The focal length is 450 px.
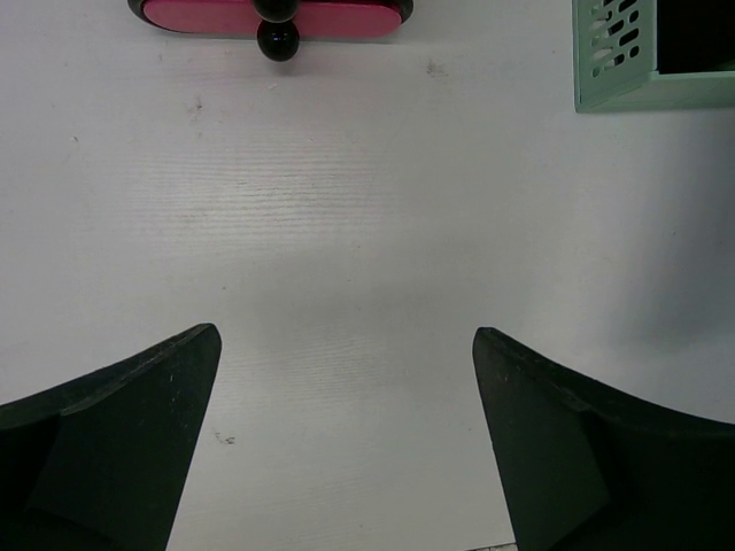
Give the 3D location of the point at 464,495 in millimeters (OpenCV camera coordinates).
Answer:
(95, 199, 416)

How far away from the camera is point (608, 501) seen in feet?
0.226

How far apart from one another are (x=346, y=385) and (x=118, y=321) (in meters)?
0.193

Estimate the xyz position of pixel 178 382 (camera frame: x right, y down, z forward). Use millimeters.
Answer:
(-49, 26, 118)

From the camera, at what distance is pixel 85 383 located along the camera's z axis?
92 mm

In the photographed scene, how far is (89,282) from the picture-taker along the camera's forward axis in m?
0.351

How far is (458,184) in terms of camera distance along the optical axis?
38.4 centimetres

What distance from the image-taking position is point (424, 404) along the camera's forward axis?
0.401 metres

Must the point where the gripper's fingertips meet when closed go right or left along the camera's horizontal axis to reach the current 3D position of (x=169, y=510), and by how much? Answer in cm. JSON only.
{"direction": "left", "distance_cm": 4.4}

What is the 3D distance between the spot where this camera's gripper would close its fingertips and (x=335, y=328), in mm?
235

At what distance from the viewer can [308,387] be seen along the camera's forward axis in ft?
1.263

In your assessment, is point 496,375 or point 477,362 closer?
point 496,375

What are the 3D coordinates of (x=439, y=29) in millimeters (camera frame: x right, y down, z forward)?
(63, -209, 368)

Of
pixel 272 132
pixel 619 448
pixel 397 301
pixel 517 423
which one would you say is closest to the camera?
pixel 619 448

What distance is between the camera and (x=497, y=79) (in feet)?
1.243

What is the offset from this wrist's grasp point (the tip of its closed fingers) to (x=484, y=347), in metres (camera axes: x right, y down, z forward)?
(0.043, 0.003, -0.011)

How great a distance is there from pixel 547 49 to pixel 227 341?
36.7 cm

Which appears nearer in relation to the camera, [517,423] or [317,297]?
[517,423]

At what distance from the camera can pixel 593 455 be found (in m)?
0.073

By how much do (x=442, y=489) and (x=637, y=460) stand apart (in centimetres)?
39.0

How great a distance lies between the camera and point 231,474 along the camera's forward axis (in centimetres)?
38.4

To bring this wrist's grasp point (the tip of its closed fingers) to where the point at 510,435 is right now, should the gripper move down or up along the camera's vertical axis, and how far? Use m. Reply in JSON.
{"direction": "down", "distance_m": 0.022}

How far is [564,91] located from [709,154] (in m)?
0.157

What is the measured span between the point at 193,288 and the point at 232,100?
0.502 feet

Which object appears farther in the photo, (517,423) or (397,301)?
(397,301)

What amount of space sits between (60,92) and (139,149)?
68mm

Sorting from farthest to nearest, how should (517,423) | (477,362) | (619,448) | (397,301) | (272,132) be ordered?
1. (397,301)
2. (272,132)
3. (477,362)
4. (517,423)
5. (619,448)
